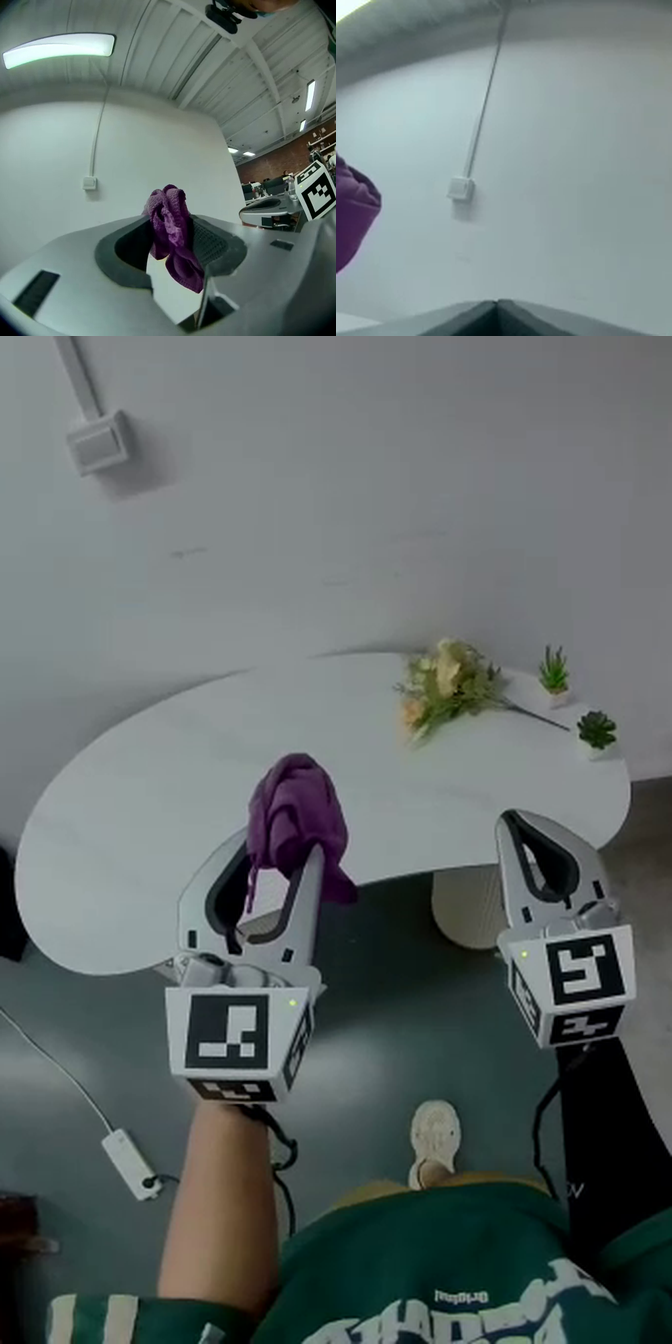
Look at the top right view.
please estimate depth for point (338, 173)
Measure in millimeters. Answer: 170 millimeters.
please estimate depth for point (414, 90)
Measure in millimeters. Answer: 1283 millimeters.
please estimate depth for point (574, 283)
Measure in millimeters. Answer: 637 millimeters.
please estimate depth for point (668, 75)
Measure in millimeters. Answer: 802 millimeters.
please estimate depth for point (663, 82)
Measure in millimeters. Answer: 796 millimeters.
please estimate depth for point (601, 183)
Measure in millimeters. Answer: 734 millimeters.
